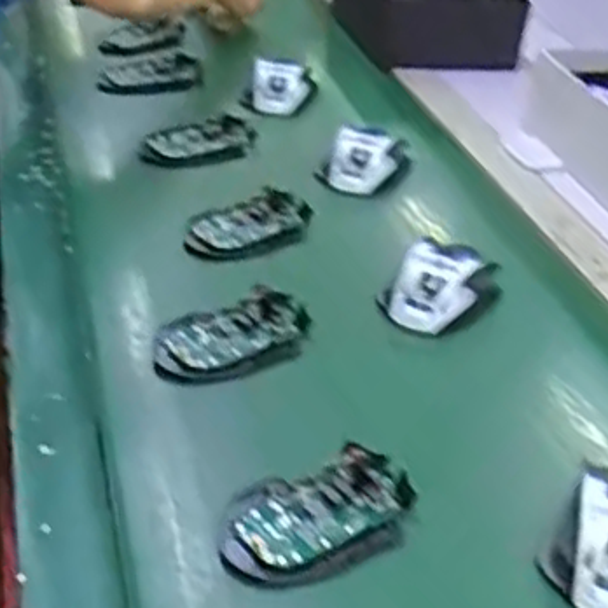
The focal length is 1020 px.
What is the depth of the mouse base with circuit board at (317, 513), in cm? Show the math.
Edge pixels: (221, 562), (407, 475)
Actual span ≈ 11.5 cm
Apparent span = √((407 − 221)² + (562 − 475)²) = 205 px
Depth = focal length × actual span / apparent span = 1020 × 11.5 / 205 = 57.2 cm
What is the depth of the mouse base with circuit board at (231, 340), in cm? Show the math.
Edge pixels: (154, 368), (305, 309)
Actual span ≈ 11.3 cm
Apparent span = √((305 − 154)² + (368 − 309)²) = 162 px
Depth = focal length × actual span / apparent span = 1020 × 11.3 / 162 = 71.1 cm
